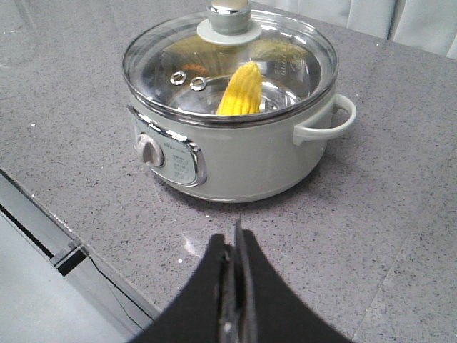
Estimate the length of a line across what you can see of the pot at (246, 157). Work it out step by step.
True size ≈ 23.1 cm
Edges: (134, 138), (337, 68)
Size in the image = √((337 - 134)² + (138 - 68)²) = 215 px
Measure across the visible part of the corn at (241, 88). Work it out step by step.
True size ≈ 4.3 cm
Edges: (227, 87), (261, 90)
Size in the image = √((261 - 227)² + (90 - 87)²) = 34 px
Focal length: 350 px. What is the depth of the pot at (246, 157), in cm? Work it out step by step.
Depth = focal length × true size / size in the image = 350 × 23.1 / 215 = 37.6 cm
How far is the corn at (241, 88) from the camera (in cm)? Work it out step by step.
Depth = focal length × true size / size in the image = 350 × 4.3 / 34 = 44.3 cm
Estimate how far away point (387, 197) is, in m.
0.43
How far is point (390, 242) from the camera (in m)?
0.39
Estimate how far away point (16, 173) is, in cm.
48.0
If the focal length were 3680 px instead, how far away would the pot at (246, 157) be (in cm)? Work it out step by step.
Depth = focal length × true size / size in the image = 3680 × 23.1 / 215 = 395.4 cm
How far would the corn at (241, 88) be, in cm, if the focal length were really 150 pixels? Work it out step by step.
Depth = focal length × true size / size in the image = 150 × 4.3 / 34 = 19.0 cm
